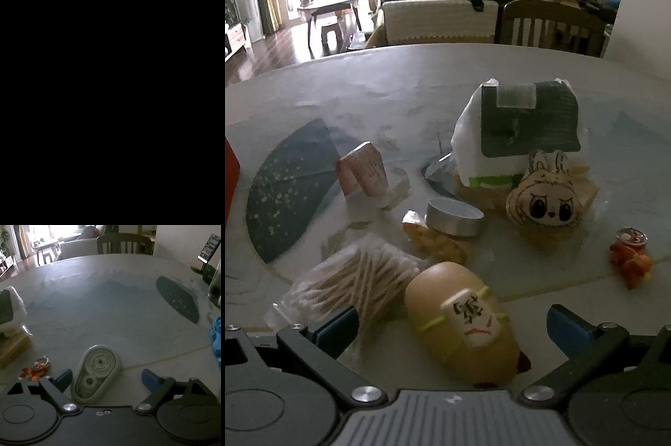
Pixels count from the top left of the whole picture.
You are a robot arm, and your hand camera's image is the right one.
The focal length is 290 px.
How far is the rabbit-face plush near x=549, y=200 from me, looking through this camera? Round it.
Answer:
I'd estimate 7 in.
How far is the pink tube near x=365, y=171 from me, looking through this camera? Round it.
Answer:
I'd estimate 8 in.
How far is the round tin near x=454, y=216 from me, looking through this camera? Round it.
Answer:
I'd estimate 7 in.
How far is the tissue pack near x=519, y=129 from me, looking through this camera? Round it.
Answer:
I'd estimate 7 in.
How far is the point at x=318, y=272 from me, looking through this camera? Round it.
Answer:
I'd estimate 7 in.
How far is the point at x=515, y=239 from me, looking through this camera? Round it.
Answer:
I'd estimate 9 in.
